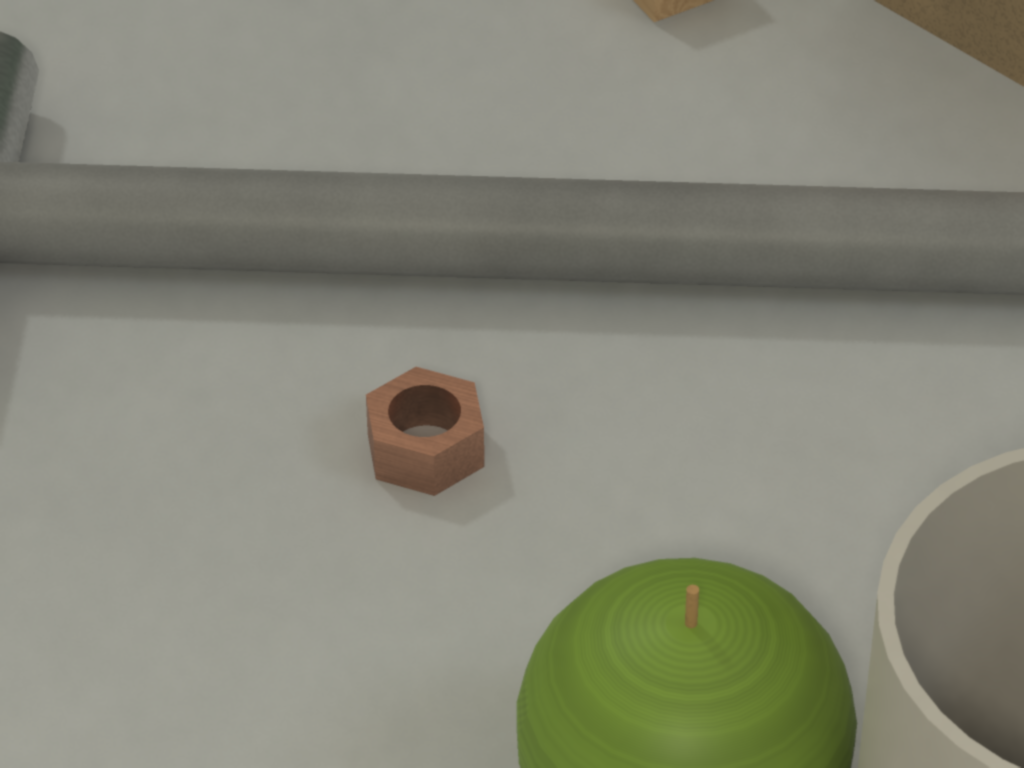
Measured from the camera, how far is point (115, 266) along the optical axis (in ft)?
2.72

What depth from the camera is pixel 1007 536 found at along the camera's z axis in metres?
0.66

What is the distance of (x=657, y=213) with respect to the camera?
2.662 ft

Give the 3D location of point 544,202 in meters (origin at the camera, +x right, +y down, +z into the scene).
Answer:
(0.008, -0.044, 0.813)

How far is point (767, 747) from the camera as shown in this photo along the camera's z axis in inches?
25.90

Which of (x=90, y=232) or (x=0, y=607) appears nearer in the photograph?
(x=0, y=607)

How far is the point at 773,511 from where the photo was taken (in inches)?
30.51

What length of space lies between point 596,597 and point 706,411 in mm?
128

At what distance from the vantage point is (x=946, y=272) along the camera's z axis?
2.660 ft

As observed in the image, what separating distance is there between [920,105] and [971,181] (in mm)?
32

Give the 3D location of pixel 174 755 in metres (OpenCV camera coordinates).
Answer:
(-0.073, 0.080, 0.725)

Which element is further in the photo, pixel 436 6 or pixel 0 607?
pixel 436 6

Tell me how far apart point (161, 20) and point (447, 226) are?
13.3 cm

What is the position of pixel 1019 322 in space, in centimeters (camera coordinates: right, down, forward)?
(12.4, -1.5, 81.9)

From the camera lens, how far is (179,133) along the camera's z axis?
0.87m

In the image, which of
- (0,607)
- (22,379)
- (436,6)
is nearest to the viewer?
(0,607)

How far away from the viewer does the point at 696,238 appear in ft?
2.66

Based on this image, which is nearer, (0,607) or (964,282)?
(0,607)

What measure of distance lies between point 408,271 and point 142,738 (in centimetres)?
14.9

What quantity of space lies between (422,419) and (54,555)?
93 mm

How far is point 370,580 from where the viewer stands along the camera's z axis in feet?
2.50

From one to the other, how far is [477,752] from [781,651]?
0.09 meters

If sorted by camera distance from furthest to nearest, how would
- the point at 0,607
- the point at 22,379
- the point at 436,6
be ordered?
the point at 436,6 → the point at 22,379 → the point at 0,607
